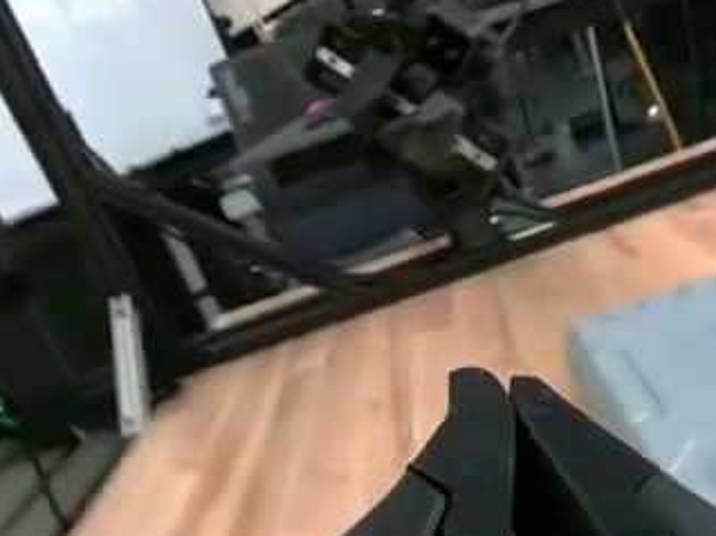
> So how far away from us is the surface at column 481, row 229 in this picture, in millimetres?
Looks like 743 mm.
> how far between the surface at column 344, row 104 and the surface at column 120, row 111
Report lengths in millimetres.
Approximately 2789 mm.
> Tell me how far into the scene the surface at column 344, row 104 sits, measured from the camera. Report lengths in millimetres.
Depth: 569 mm.
> Camera-to-surface at column 566, row 124 range, in millimetres?
Approximately 3394 mm.
> Give the depth of the surface at column 620, row 185 relative to the camera. Report lengths in millimetres.
Maybe 761 mm.
